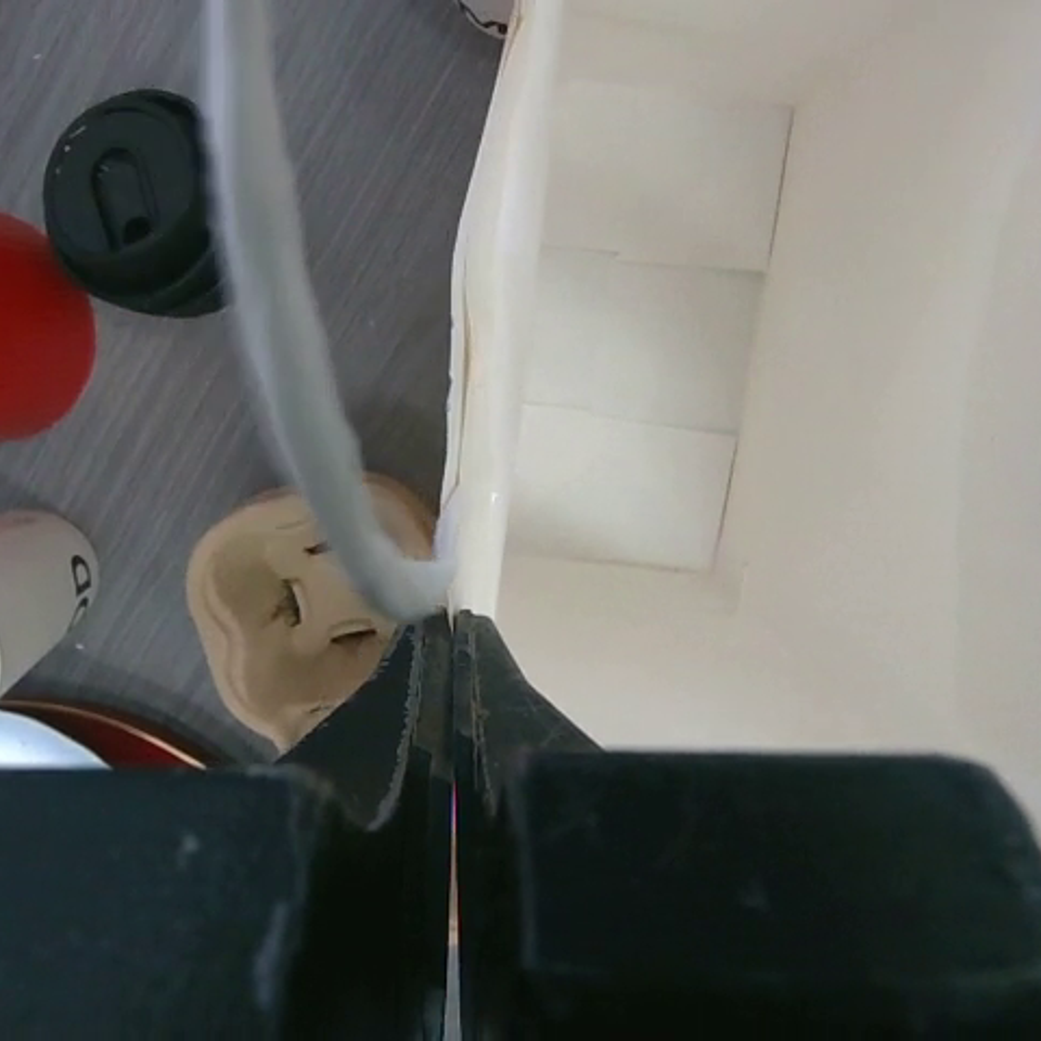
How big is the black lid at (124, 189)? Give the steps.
Real size ≈ 8.3 cm
Endpoints: (113, 99), (140, 310)
Apparent size = √((140 - 113)² + (310 - 99)²) = 213 px
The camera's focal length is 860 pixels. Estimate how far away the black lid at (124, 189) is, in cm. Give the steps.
Depth = focal length · real size / apparent size = 860 · 8.3 / 213 = 33.5 cm
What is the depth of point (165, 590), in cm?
41.9
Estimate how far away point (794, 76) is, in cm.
31.3
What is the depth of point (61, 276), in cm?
37.5
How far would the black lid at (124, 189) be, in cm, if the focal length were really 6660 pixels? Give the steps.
Depth = focal length · real size / apparent size = 6660 · 8.3 / 213 = 259.5 cm
